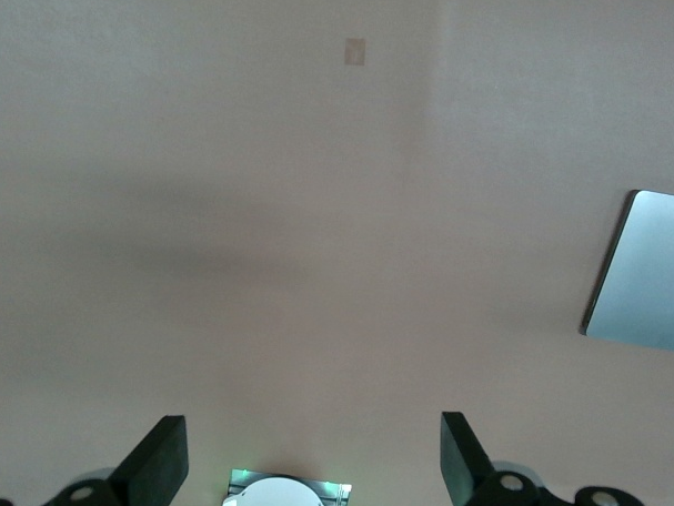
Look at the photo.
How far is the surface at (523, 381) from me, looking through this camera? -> 0.623 meters
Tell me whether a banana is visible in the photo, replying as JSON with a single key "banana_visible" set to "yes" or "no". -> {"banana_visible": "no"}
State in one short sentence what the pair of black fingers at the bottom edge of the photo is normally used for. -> They are normally used for gripping and holding objects.
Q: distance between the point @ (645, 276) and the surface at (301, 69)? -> 0.525 meters
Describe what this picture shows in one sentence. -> A plain beige-grey surface with a small tan rectangular mark near the top, a flat bluish-grey object with a dark edge at the right, and two black gripper fingers at the bottom with a rounded white object between them.
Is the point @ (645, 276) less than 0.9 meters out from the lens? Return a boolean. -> True
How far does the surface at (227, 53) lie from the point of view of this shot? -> 0.513 meters
